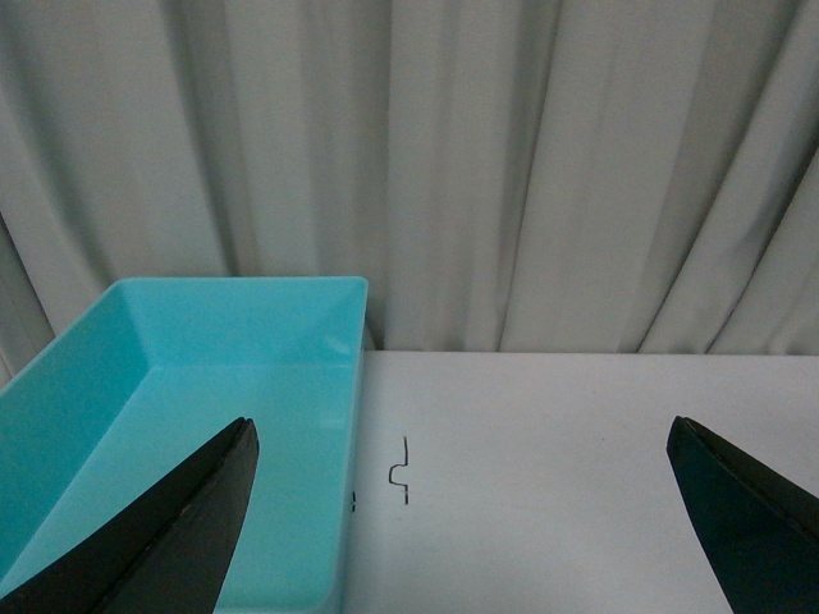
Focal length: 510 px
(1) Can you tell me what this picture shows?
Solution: An open turquoise bin sits on a white table in front of pale grey curtains, with two dark gripper fingers reaching in from the lower corners.
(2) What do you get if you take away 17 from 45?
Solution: Taking 17 away from 45 leaves 28.
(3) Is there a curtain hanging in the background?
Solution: Yes, there is.
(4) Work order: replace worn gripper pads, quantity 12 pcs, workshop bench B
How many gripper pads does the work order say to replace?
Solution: The work order says to replace 12 pcs.
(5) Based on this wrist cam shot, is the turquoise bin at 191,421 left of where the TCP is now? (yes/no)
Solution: yes
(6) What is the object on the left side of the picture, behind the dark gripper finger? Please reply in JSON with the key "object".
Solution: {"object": "turquoise bin"}
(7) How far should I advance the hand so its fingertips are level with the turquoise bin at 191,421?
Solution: Estimated 277 mm.
